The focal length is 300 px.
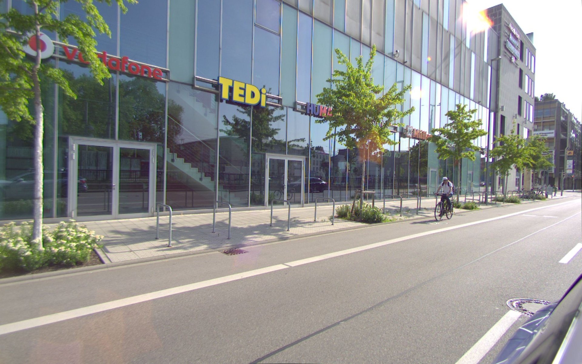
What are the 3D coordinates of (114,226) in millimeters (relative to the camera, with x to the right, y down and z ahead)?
(-4765, 1266, 8294)

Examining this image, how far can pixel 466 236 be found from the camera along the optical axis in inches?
327

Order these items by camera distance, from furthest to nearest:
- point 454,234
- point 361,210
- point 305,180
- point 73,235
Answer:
point 305,180, point 361,210, point 454,234, point 73,235

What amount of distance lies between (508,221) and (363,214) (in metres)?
5.61

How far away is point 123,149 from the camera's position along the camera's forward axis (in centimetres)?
959

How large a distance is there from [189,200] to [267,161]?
13.3 ft

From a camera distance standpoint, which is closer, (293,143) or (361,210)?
(361,210)

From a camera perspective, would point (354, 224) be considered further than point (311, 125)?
No

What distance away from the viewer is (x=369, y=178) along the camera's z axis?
1814 cm

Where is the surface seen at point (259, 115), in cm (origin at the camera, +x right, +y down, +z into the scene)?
(-149, -328, 1633)

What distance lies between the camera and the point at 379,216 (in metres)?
11.3

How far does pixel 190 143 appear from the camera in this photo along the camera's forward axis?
13.9m

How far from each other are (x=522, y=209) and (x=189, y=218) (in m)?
18.1

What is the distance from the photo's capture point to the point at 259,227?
29.5 ft

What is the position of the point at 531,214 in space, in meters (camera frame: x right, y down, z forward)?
(12.12, 1.68, 14.90)

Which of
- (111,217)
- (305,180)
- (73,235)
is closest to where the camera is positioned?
(73,235)

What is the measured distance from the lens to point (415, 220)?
11986mm

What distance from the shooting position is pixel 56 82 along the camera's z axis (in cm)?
551

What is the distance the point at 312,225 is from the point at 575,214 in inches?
558

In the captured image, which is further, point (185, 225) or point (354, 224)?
point (354, 224)

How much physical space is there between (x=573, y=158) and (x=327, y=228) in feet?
292

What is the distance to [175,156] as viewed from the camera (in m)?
11.2

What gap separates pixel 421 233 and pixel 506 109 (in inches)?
1390
